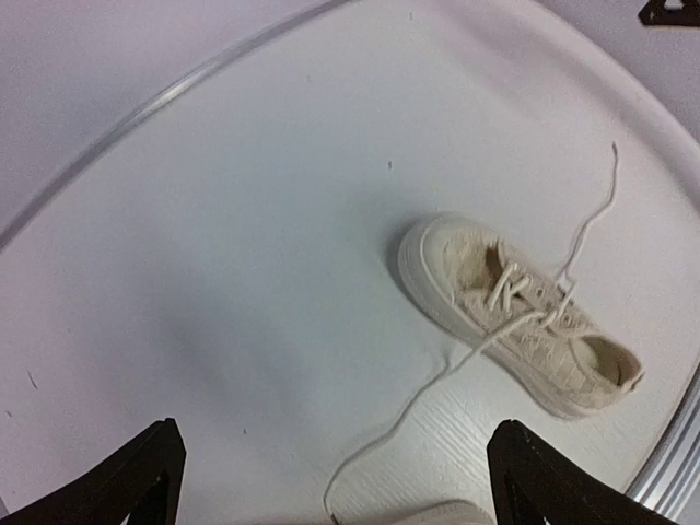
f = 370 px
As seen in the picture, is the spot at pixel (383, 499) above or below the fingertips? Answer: below
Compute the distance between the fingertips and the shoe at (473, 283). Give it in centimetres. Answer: 23.8
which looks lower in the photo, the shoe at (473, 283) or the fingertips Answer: the fingertips
